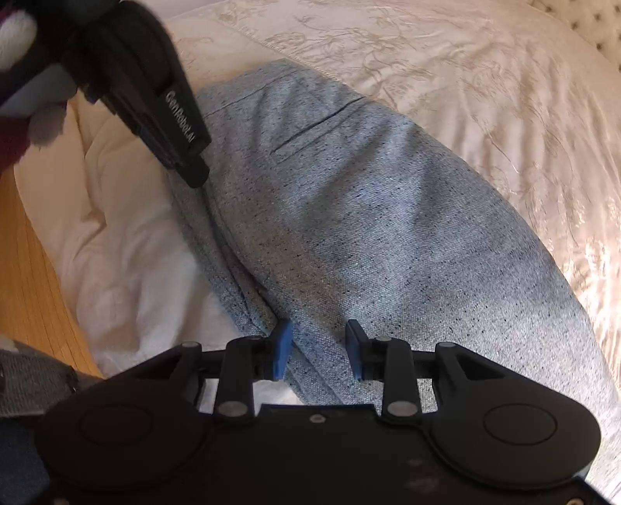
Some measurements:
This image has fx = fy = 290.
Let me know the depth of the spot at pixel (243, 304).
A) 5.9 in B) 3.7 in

A)

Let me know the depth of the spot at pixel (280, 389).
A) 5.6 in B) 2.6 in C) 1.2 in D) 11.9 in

A)

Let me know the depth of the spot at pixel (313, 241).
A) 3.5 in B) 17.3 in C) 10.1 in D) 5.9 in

D)

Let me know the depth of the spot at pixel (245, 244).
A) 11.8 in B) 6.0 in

B)

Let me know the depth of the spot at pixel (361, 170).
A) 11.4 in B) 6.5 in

B)

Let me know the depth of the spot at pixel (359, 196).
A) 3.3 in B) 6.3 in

B)

